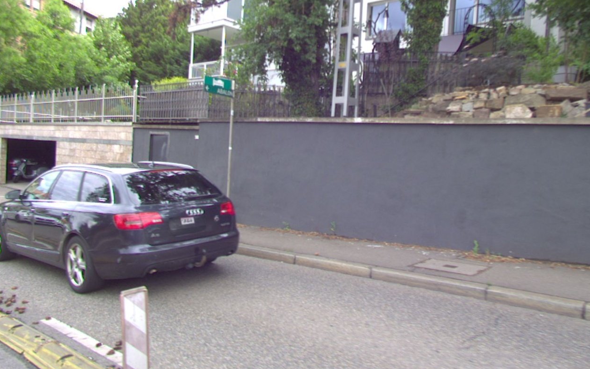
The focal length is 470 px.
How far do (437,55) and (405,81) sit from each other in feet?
3.00

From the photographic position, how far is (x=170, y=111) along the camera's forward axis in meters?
13.6

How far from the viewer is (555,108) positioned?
6194 millimetres

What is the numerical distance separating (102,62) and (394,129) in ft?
106

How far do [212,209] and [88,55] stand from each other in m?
33.0

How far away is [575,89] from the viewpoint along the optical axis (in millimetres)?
6250

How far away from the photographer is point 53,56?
32.9 metres

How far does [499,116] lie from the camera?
19.7ft

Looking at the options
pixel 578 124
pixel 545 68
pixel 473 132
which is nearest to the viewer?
pixel 578 124

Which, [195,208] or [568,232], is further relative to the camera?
[568,232]

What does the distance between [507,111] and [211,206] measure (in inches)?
173

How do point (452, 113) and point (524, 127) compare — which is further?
point (452, 113)

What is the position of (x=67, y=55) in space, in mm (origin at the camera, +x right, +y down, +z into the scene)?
(-15278, -8459, 31892)

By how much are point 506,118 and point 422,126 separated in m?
1.23

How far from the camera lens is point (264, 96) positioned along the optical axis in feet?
41.2

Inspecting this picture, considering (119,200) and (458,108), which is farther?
(458,108)

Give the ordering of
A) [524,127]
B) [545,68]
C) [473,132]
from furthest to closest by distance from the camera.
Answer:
1. [545,68]
2. [473,132]
3. [524,127]

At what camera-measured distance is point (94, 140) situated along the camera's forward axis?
1624 cm

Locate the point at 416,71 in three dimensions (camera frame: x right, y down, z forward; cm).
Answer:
(286, -257, 1078)

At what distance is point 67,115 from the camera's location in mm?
18189

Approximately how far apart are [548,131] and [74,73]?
1253 inches

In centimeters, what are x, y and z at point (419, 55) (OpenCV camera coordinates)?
(294, -294, 1077)

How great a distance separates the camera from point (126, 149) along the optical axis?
1484cm
